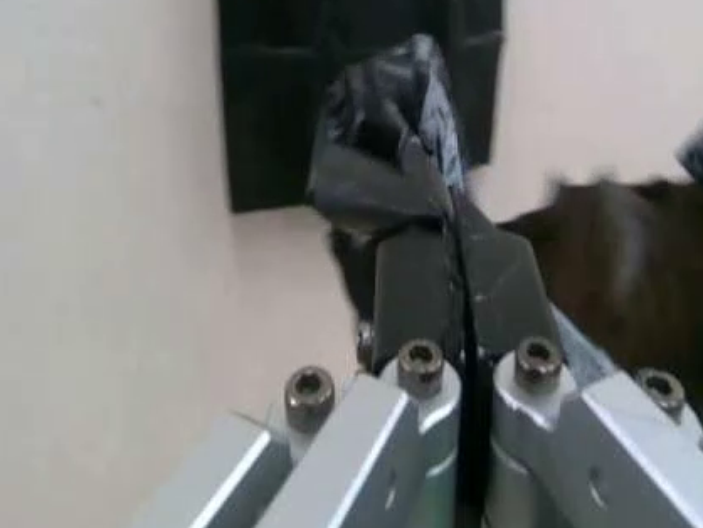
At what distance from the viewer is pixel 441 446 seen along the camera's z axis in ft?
0.29

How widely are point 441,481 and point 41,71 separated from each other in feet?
1.62

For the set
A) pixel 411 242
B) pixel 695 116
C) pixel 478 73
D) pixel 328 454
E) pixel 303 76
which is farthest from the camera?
pixel 695 116

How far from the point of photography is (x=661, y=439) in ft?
0.22

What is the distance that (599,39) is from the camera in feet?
2.10

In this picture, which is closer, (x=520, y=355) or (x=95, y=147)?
(x=520, y=355)

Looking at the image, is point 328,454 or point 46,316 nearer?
point 328,454

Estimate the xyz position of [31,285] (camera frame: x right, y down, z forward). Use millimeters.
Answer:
(-301, 14, 539)

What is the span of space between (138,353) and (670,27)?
2.342 feet

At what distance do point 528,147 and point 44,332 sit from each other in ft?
1.83

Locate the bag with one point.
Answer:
[389,140]

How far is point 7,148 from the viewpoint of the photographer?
48.8cm

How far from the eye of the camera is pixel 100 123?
502 mm

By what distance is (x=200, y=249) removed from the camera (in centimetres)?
58.0

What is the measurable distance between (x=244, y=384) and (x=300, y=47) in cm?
31.9

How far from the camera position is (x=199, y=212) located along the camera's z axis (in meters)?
0.56

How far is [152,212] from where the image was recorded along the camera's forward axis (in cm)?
54.9

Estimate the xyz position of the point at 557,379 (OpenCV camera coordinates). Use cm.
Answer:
(3.4, 1.4, 8.7)
